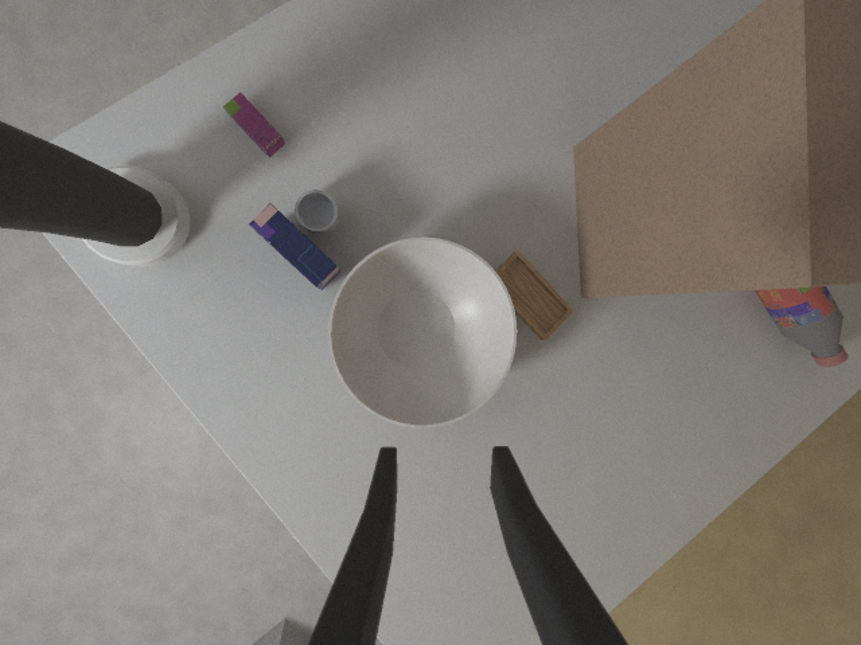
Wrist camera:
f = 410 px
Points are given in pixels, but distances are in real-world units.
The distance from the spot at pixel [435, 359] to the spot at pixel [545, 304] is 14 centimetres.
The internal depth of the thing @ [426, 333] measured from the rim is 6 centimetres.
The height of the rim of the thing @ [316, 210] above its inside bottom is 2 centimetres.
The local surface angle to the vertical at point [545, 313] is 90°.
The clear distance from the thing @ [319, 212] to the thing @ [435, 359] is 5 centimetres.
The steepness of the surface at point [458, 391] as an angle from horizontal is 54°.
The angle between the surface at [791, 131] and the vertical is 0°.
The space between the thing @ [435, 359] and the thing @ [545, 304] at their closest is 2 centimetres.
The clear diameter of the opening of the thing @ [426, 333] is 17 centimetres.
